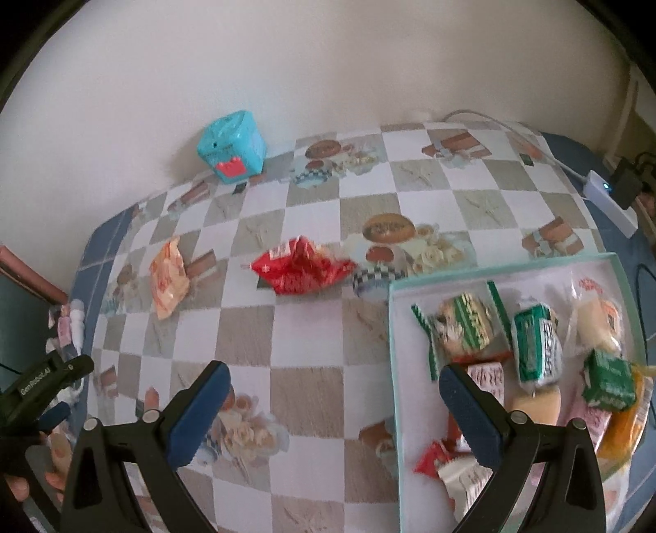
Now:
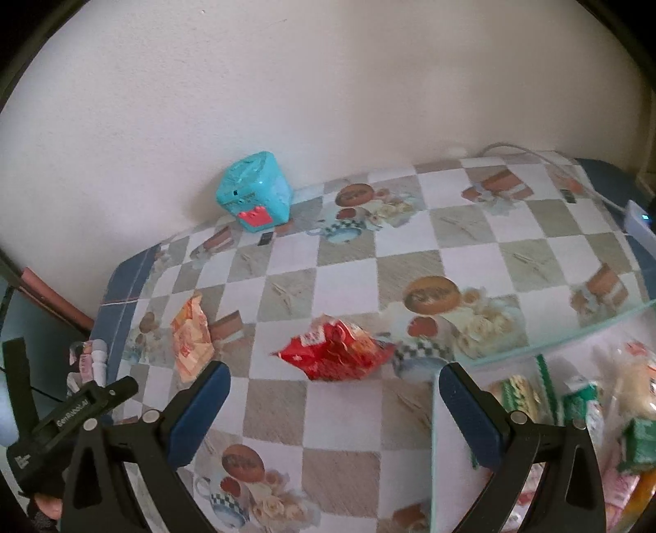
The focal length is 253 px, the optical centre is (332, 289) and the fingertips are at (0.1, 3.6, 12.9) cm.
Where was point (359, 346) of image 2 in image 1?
[321, 255]
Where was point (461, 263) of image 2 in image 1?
[417, 204]
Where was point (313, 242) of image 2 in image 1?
[283, 188]
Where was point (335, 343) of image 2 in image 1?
[299, 255]
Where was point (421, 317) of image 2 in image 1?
[378, 246]
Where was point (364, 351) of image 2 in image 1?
[324, 257]
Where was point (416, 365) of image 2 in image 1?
[373, 286]
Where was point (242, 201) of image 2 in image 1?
[221, 152]
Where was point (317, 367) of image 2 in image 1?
[283, 281]
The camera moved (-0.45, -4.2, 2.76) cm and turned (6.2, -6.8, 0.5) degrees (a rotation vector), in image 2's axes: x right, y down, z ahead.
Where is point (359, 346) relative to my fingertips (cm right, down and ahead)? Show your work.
Same point in image 1: (321, 255)
Lens distortion: small
Without the rotation = (321, 255) rotated by (-6.2, 6.8, -0.5) degrees = (351, 283)
Parallax in y = 283 - 346 = -63 px
Pixels from centre = 283 - 289 = -6 px
Depth = (focal length · move down - pixels from centre · move ahead) / parallax = (253 · (-4.2) - (-6) · 2.76) / (-63) = (-1062.6 - (-16.56)) / (-63) = -1046.04 / (-63) = 16.6 cm
Right of the camera = (x - centre x) · depth / focal length = (359 - 332) · 16.6 / 253 = 1.8 cm
Down from the camera = (y - centre y) · depth / focal length = (346 - 289) · 16.6 / 253 = 3.7 cm
Offset = (right, down, depth) - fingertips = (1.8, 3.7, 16.6) - (0.1, 3.6, 12.9) = (1.7, 0.1, 3.7) cm
Between the fingers? no
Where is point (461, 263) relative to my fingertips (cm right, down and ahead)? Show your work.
Same point in image 1: (417, 204)
Lens distortion: too large to triangulate
Estimated depth ≈ 22.5 cm
Right of the camera ≈ 12.7 cm
Down from the camera ≈ -2.6 cm
Offset = (right, down, depth) - fingertips = (12.7, -2.6, 22.5) - (0.1, 3.6, 12.9) = (12.6, -6.2, 9.6) cm
Between the fingers? no
